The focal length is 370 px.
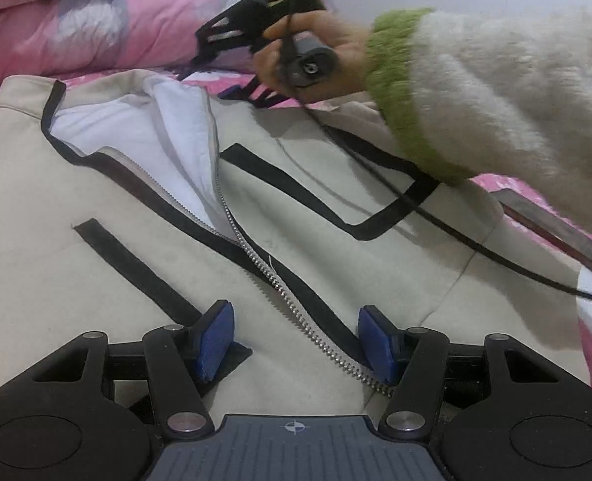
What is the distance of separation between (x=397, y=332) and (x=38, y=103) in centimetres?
38.6

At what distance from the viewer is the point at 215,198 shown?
0.214 m

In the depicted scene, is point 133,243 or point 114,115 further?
point 114,115

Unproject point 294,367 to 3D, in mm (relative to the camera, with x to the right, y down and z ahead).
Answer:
(0, 46, 130)

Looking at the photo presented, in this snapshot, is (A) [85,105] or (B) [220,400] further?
(A) [85,105]

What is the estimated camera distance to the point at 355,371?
129 millimetres

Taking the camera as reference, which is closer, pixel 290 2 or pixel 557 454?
pixel 557 454

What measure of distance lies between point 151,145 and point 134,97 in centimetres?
13.0

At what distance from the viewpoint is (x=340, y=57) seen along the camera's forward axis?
9.43 inches

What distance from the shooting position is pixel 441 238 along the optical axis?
0.216 metres

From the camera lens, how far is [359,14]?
4.900 feet

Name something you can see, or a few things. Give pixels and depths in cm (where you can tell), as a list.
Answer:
- black cable [444, 224]
- bunched pink duvet [23, 2]: 33.7 cm
- green cuff [399, 101]: 21.0 cm
- metal zipper [285, 293]: 16.0 cm
- cream jacket [48, 209]: 18.2 cm

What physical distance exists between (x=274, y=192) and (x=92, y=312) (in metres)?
0.123

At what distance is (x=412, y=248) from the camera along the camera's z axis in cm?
20.0

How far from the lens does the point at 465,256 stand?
0.658ft

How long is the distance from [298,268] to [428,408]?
118mm

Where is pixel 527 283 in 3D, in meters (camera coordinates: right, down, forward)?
(0.139, 0.027, 0.190)

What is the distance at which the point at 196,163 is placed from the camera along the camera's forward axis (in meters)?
0.239
